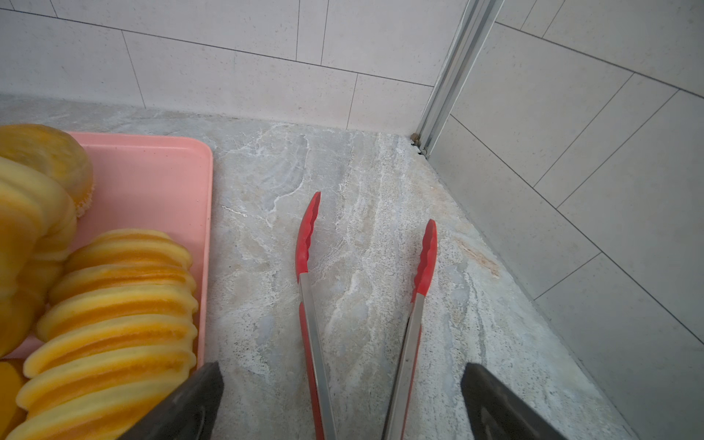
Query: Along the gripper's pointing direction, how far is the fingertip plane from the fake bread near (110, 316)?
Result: 33 mm
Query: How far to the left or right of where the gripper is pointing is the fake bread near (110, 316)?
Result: 112 mm left
